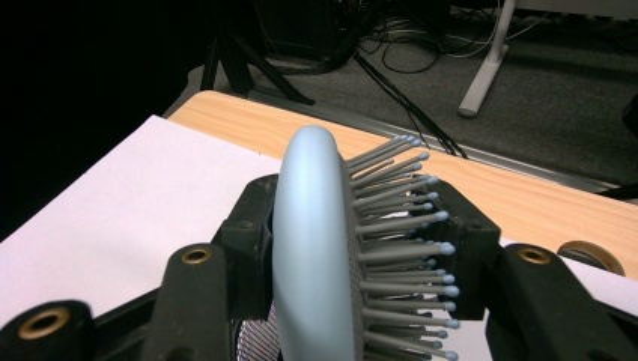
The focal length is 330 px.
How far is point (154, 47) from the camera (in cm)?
124.9
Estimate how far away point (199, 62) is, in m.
1.505
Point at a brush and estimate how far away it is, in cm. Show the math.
Pixel: (361, 286)
Endpoints: (274, 243), (452, 243)
Size in pixels = 452 - 274 = 178 px
Actual size: about 4.1 cm
Depth = focal length * actual size / size in pixels = 330 * 4.1 / 178 = 7.6 cm
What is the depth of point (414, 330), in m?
0.081
